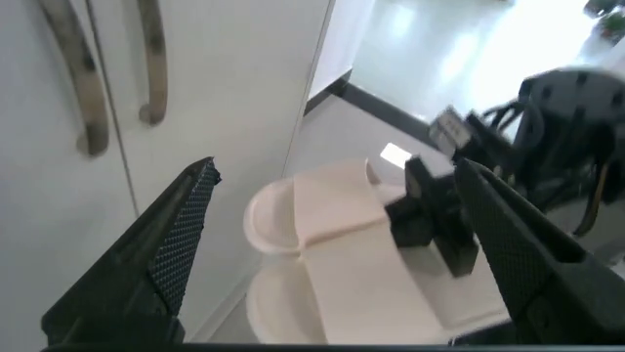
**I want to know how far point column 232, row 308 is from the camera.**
Looks like 706 mm.

